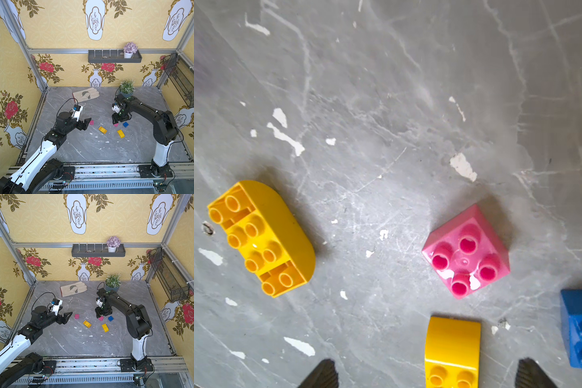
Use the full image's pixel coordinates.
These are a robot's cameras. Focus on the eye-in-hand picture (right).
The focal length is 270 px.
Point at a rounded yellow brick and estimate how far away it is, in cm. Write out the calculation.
Location: (453, 365)
Endpoints: (424, 364), (479, 367)
Apparent size = sqrt((479 - 424)^2 + (367 - 364)^2) = 55 px
Real size: about 3.2 cm
Depth = focal length * real size / apparent size = 270 * 3.2 / 55 = 15.7 cm
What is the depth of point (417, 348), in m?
0.186
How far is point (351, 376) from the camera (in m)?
0.212
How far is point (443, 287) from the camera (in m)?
0.165
